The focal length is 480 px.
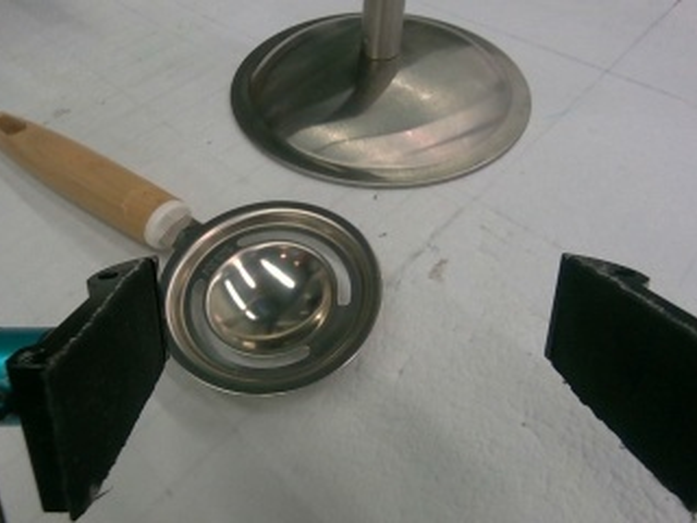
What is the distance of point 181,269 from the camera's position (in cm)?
15.2

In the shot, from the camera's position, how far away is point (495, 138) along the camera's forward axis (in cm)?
21.2

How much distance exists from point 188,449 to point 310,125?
14.3 cm

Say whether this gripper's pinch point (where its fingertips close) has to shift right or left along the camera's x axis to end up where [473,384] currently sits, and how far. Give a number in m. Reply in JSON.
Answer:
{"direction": "right", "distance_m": 0.038}

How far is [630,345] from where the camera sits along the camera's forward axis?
8.3 cm

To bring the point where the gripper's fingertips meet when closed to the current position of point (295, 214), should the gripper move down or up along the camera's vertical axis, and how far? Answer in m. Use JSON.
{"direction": "up", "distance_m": 0.023}

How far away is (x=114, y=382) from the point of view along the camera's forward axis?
0.073 m

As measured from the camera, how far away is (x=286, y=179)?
19.6 centimetres

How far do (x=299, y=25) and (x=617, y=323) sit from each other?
0.810 ft

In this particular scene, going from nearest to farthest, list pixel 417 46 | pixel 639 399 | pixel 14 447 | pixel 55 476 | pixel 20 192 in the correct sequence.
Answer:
pixel 55 476 → pixel 639 399 → pixel 14 447 → pixel 20 192 → pixel 417 46

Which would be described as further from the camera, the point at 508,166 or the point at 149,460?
the point at 508,166

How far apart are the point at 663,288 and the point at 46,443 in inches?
7.08

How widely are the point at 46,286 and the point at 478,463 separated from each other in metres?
0.153

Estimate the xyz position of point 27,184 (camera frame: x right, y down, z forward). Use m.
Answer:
(-0.139, -0.034, 0.192)

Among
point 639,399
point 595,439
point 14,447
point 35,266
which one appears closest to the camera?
point 639,399

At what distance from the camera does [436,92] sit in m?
0.225

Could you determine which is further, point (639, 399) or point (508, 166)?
point (508, 166)

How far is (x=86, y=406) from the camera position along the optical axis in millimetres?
64

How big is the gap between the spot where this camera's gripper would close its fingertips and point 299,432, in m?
0.048

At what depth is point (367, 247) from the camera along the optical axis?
0.162 metres

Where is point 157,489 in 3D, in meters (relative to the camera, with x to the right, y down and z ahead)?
(-0.051, 0.061, 0.122)

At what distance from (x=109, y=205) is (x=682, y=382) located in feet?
0.552

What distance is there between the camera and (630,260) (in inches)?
6.82

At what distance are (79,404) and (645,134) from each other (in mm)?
239

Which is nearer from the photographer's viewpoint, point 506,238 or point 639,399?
point 639,399

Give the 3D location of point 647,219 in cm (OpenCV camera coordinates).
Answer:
(11.1, -1.6, 18.6)

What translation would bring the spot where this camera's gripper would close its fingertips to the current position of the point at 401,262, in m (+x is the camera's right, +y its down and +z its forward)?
(0.020, -0.006, 0.058)
